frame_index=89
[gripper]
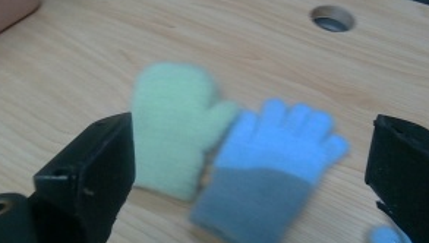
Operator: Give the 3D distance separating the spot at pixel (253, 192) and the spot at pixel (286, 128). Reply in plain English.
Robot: Estimated: 6.3cm.
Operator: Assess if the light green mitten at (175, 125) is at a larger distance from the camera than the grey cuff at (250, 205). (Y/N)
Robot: Y
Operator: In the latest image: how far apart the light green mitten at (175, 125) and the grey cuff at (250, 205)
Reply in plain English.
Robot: About 8.0cm apart.
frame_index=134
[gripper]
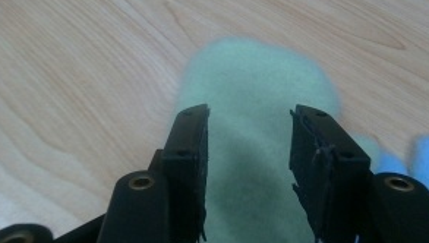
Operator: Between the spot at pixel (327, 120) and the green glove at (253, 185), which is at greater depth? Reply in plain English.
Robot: The green glove at (253, 185) is more distant.
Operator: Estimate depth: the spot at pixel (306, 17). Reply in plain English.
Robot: The camera is 18.1cm from the spot at pixel (306, 17).
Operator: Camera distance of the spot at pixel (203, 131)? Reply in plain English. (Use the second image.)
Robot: 8.8cm or so.
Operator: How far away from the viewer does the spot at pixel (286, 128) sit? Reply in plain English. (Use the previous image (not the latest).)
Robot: Maybe 24.5cm.
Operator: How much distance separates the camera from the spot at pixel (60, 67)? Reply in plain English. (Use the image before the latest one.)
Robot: 29.5cm or so.
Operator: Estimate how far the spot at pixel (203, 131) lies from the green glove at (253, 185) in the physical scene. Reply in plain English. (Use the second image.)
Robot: Around 3.4cm.
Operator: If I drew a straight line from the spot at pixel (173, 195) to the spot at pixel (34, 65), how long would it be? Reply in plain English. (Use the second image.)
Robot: About 13.1cm, straight-line.
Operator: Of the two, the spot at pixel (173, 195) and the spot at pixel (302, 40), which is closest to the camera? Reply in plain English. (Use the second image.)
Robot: It looks like the spot at pixel (173, 195) is nearer.
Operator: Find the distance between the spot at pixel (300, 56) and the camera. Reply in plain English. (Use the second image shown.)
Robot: 16.7cm or so.
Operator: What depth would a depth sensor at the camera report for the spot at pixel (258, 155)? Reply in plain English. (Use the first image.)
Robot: It's 22.9cm away.
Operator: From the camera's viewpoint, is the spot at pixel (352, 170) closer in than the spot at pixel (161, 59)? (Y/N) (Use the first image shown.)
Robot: Y
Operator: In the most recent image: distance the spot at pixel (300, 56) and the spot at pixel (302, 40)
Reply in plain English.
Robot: Best guess: 1.2cm.
